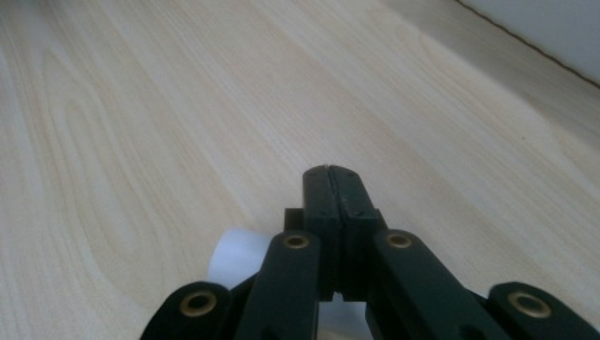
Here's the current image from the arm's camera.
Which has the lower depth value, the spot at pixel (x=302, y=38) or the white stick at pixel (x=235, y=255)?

white stick at pixel (x=235, y=255)

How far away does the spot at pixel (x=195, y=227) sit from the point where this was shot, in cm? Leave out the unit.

13.2

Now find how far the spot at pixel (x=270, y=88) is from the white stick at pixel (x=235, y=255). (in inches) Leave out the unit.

4.0

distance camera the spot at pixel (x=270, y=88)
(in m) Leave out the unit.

0.165

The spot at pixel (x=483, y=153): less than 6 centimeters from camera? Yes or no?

no

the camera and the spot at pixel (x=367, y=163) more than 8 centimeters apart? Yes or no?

yes

